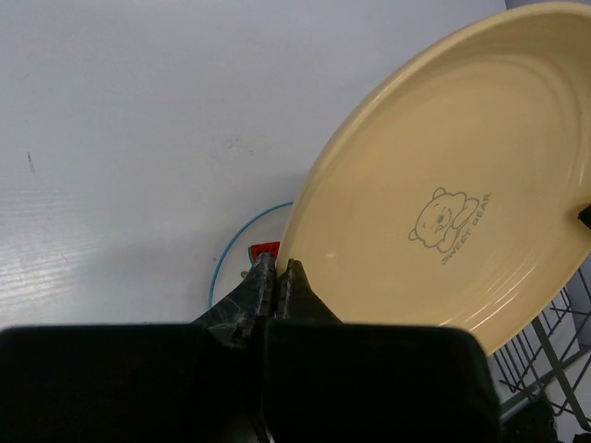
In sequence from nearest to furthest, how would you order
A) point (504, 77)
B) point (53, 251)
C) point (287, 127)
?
point (504, 77), point (53, 251), point (287, 127)

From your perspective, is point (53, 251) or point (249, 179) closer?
point (53, 251)

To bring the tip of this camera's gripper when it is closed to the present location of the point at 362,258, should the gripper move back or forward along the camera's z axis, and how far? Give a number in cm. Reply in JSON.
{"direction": "forward", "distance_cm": 1.9}

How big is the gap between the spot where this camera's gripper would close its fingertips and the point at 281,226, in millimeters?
212

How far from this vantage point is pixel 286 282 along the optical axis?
0.361 feet

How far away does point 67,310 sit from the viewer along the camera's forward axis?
0.892 ft

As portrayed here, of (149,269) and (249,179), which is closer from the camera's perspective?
(149,269)

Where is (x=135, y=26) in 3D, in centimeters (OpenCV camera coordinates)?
(-14.3, -17.8, 32.1)

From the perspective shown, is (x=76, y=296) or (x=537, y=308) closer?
(x=537, y=308)

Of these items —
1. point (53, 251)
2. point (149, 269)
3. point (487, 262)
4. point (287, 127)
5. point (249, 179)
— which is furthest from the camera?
point (287, 127)

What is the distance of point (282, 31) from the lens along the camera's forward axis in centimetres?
39.6

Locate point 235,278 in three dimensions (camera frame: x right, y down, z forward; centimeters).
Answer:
(-5.4, 4.9, 33.2)

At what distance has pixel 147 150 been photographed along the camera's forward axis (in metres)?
0.31

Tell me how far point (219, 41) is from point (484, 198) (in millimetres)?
298

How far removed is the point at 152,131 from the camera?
0.32 metres

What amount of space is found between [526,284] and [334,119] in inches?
10.66

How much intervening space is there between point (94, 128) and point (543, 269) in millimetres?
341

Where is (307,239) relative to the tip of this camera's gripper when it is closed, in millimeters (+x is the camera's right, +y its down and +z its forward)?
(11, -11, -6)

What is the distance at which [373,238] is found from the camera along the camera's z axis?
6.59 inches

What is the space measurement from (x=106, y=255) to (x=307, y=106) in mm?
251

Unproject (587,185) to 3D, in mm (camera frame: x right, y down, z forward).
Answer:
(163, -22, 200)

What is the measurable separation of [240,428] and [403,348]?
0.05m

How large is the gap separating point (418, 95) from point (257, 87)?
0.27m

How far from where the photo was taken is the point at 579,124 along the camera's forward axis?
0.18 m

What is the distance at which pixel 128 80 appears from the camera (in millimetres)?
313

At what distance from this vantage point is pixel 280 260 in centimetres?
13.1

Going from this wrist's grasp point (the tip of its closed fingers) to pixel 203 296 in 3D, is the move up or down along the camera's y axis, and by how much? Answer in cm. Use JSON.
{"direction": "down", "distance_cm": 4.7}
